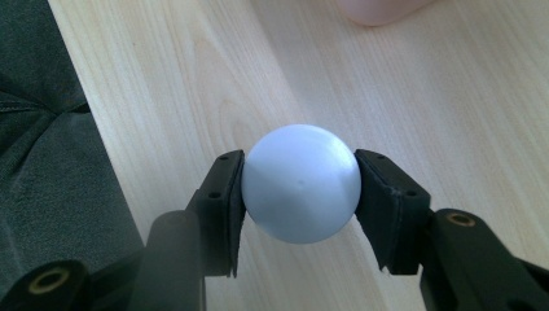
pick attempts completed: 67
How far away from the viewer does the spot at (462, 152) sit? 0.145 meters.
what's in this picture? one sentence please a black two-fingered gripper has a smooth pale round object between its jaws above a light wood surface, with dark fabric on the left and part of a pinkish object at the top.
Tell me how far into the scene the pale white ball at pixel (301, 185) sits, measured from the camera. 0.087 meters.
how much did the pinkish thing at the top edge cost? can't tell from a photo
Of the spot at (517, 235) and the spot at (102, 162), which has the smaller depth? The spot at (517, 235).
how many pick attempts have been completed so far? 67 pick attempts have been completed.
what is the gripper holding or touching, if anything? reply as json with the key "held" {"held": "a smooth, pale white round object"}
